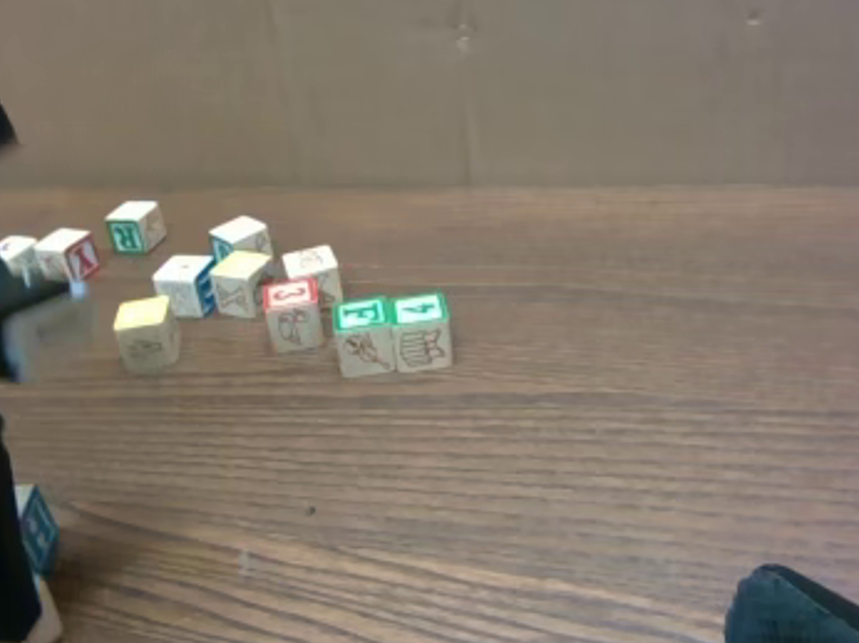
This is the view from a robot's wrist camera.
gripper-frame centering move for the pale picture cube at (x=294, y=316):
3 cm left and 12 cm down
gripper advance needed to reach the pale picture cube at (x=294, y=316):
34 cm
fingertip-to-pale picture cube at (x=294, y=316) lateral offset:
3 cm left
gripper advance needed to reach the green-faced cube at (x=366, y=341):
31 cm
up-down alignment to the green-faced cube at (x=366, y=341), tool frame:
12 cm down
